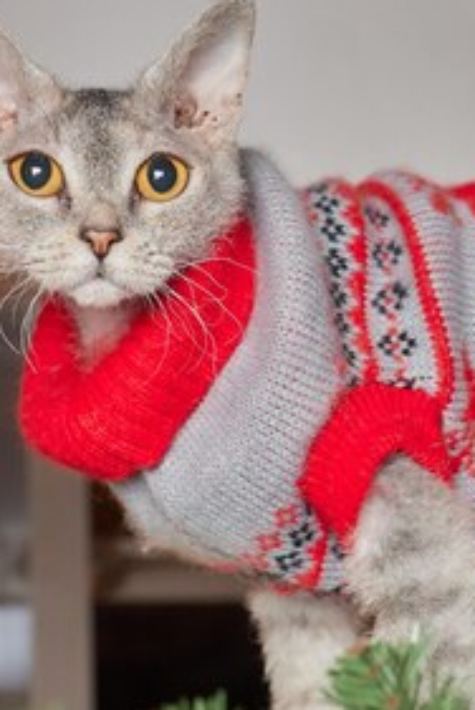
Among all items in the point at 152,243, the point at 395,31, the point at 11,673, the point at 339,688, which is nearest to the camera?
the point at 339,688

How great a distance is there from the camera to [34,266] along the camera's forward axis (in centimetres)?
74

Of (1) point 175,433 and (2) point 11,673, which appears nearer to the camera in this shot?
(1) point 175,433

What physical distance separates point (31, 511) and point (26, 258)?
1306 millimetres

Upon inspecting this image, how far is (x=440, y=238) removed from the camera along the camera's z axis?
0.80 metres

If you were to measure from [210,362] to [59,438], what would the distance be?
3.1 inches

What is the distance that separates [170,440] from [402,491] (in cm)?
12

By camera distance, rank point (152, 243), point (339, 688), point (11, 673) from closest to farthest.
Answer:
point (339, 688) < point (152, 243) < point (11, 673)

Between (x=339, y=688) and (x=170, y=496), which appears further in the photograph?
(x=170, y=496)

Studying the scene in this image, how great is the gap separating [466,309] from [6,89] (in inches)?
10.0

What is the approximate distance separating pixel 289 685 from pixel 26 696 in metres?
1.21

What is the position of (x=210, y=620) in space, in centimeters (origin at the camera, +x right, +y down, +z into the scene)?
(-4, 38, 224)

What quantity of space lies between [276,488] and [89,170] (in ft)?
0.57

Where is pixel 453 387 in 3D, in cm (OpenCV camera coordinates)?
(11, 2, 77)

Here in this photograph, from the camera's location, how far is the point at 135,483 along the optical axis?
30.3 inches

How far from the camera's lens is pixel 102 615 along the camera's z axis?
2.14 m

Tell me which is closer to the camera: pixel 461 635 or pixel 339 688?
pixel 339 688

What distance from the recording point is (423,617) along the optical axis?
2.45 feet

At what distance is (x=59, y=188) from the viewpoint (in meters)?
0.75

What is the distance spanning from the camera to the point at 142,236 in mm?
734

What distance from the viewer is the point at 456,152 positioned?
1.45m

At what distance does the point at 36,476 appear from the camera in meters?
2.01

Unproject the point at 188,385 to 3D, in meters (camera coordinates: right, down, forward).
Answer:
(-0.02, 0.01, 0.73)
